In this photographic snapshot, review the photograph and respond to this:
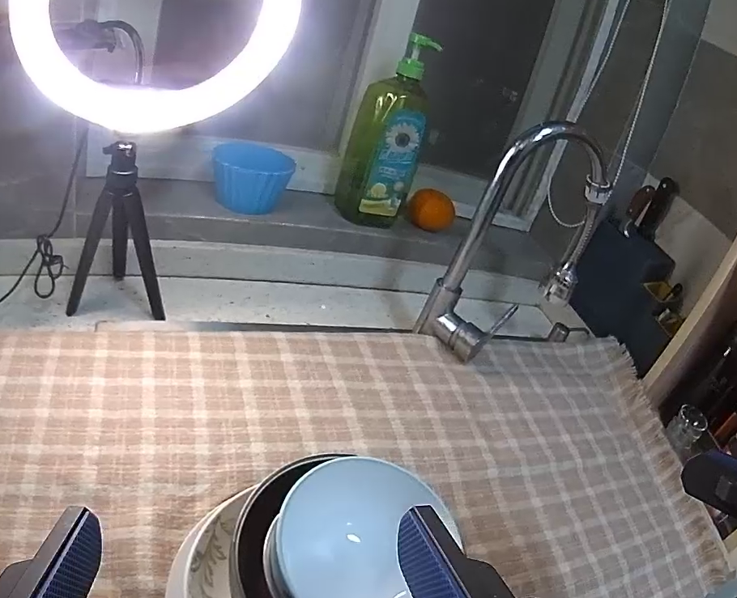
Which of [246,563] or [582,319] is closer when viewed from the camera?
[246,563]

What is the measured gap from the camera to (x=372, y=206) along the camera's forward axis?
0.70 m

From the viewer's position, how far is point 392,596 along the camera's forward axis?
22.5 cm

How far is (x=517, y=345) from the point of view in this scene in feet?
2.31

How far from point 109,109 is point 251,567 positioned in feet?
1.30

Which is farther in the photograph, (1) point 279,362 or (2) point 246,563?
(1) point 279,362

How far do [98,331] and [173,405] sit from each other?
0.13m

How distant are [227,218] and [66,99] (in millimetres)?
285

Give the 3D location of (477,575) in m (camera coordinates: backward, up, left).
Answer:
(-0.087, -0.053, -0.024)

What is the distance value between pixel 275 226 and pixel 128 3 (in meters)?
0.36

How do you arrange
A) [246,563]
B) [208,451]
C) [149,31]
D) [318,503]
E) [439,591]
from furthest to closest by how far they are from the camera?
[149,31]
[208,451]
[318,503]
[246,563]
[439,591]

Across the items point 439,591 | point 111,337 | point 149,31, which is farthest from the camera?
point 149,31

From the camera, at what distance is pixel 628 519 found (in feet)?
1.65

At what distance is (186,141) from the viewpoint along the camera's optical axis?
653 millimetres

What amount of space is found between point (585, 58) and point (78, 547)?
3.204ft

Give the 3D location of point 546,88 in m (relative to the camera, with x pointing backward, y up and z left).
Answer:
(-0.848, 0.402, -0.353)

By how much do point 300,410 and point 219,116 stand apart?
44.7cm

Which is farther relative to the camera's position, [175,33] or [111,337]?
[175,33]

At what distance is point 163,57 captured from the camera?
1.899 feet

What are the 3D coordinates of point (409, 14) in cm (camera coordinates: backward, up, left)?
(-65.1, 41.9, -8.3)

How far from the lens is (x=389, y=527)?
25.3 centimetres

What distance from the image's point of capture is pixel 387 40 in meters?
0.67

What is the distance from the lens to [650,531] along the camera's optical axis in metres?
0.50
